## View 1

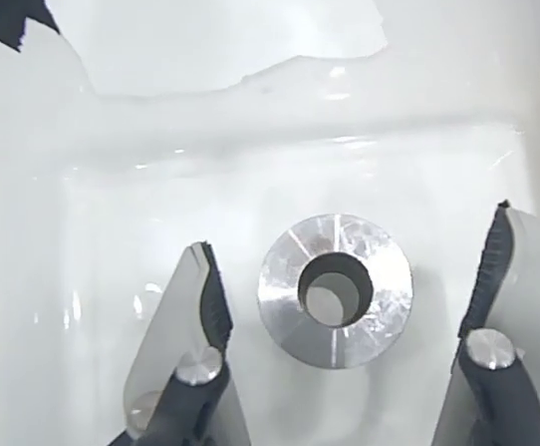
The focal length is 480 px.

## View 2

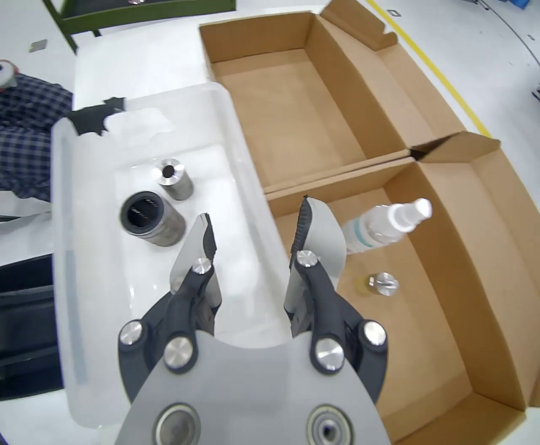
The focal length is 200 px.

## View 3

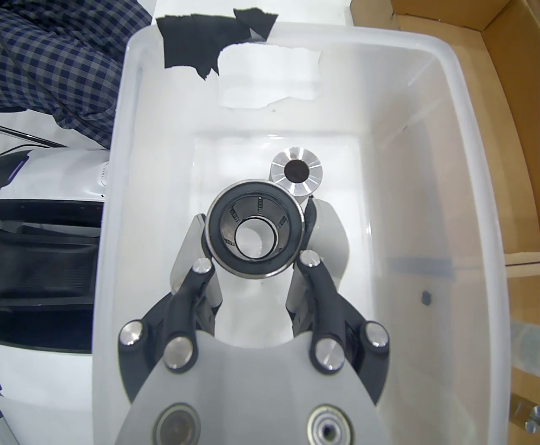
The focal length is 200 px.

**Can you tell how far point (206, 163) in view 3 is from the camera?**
The camera is 19.7 centimeters from point (206, 163) in view 3.

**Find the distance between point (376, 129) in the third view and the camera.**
Roughly 18.4 centimeters.

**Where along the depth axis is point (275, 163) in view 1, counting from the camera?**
Somewhere near 17.6 centimeters.

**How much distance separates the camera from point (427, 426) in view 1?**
It's about 15.2 centimeters away.

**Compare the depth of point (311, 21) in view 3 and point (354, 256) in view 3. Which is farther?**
That would be point (311, 21) in view 3.

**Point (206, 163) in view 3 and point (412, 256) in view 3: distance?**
Around 19.1 centimeters, point to point.

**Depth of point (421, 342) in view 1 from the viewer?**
It's roughly 15.7 centimeters from the lens.

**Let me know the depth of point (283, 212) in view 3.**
It's roughly 11.7 centimeters from the lens.

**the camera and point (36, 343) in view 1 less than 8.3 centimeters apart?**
no

